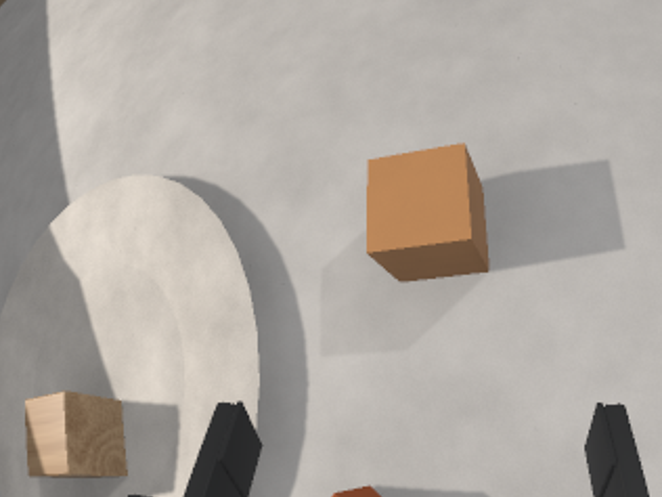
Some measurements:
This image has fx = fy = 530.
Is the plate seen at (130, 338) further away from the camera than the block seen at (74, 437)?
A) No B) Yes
B)
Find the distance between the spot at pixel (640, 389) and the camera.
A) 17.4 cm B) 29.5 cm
A)
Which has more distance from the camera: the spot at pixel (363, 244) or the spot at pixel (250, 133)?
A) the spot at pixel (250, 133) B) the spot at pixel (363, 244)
A)
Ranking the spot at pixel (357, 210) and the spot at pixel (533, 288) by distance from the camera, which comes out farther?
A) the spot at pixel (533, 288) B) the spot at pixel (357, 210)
B)
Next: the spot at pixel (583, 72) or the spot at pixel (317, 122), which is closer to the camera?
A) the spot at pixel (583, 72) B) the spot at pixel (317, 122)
A)
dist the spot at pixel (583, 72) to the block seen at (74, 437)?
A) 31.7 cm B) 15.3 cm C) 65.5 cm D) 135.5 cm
A)
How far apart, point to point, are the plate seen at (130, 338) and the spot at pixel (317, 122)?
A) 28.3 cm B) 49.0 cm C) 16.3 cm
C)
